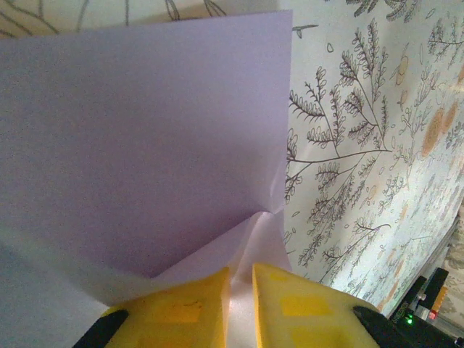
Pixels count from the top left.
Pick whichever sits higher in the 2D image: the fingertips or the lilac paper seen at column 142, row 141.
The lilac paper seen at column 142, row 141.
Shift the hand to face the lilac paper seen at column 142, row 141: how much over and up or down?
2.1 cm left, 5.3 cm up.
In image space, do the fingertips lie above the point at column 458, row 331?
Yes.
